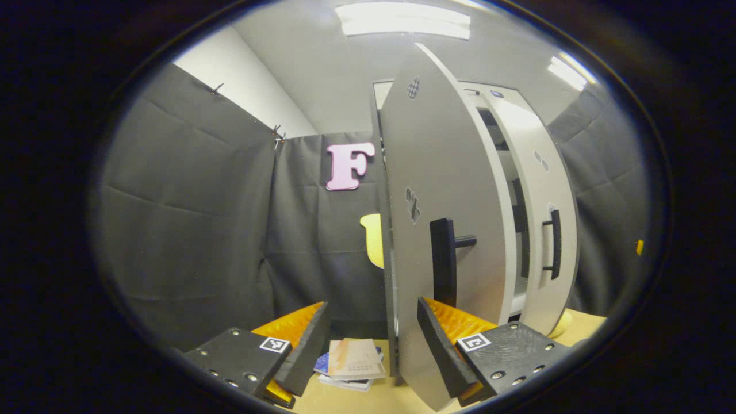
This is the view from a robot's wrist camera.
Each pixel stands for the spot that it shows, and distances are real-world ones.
- What is the Euclidean distance between the spot at pixel (235, 318) and the spot at pixel (309, 141)?
- 46.1in
- What is the Euclidean distance between the spot at pixel (338, 315) and the spot at pixel (329, 210)?
- 22.5in
- What is the Euclidean distance between the spot at pixel (322, 109) and the spot at pixel (283, 242)?
- 98.3in
- Quick sanity check: the spot at pixel (309, 141) more than 60in out from the camera? Yes or no?
- no
- Which sits further from the lens, the spot at pixel (322, 109) or the spot at pixel (248, 235)?
- the spot at pixel (322, 109)
- Of the two, the spot at pixel (329, 210) and the spot at pixel (235, 318), which one is farther back?
- the spot at pixel (329, 210)
- How far from the camera would you say the spot at pixel (338, 315) is?
- 27.9in
